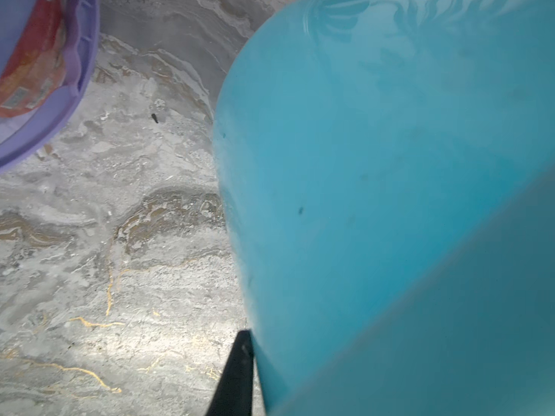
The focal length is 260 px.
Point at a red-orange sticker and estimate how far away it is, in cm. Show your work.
Location: (25, 65)
Edge pixels: (14, 116), (62, 12)
Span in the image = √((62 − 14)² + (116 − 12)²) = 115 px
Actual span ≈ 5.8 cm
Distance = focal length × actual span / span in the image = 260 × 5.8 / 115 = 13.1 cm
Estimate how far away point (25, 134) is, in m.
0.14
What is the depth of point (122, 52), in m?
0.23
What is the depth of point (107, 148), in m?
0.23
